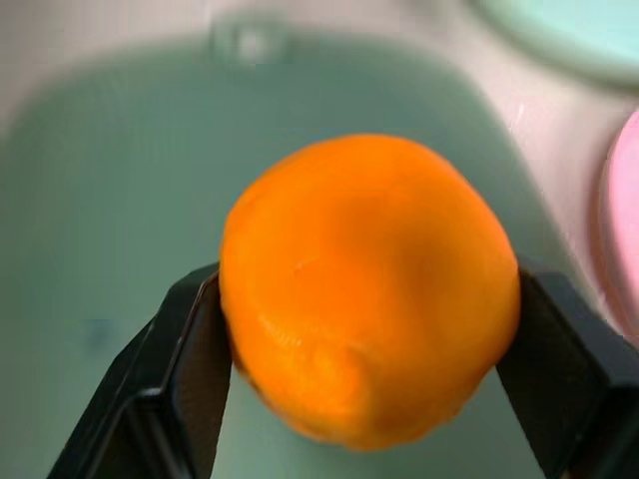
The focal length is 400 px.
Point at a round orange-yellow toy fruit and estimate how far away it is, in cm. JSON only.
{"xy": [368, 289], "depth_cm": 6.6}
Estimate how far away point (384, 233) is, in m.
0.07
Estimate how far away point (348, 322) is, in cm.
6.4
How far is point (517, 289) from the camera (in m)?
0.07
